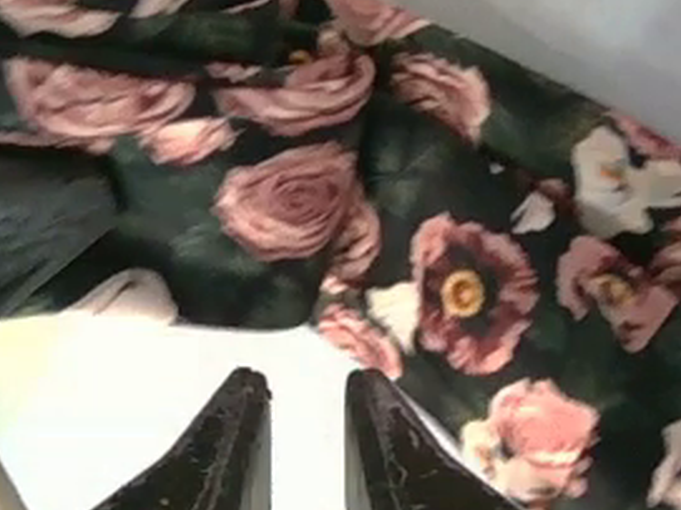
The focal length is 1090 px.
Measured from the camera, the spot at pixel (315, 476) is 22.1 cm away.
Straight-line distance, the spot at pixel (614, 420) to the spot at pixel (1, 275): 8.4 cm.
Of the spot at pixel (189, 355) and the spot at pixel (435, 493), the one in front from the camera's view is the spot at pixel (435, 493).
The spot at pixel (435, 493) lies at a distance from the spot at pixel (66, 61) of about 7.0 cm.
Relative to the spot at pixel (197, 438), the spot at pixel (1, 275) is further back by 3.1 cm.
In this image, the depth of the spot at pixel (614, 420) is roughly 14.6 cm.
The distance from the spot at pixel (197, 438) to the spot at pixel (315, 476) is 11.1 cm.
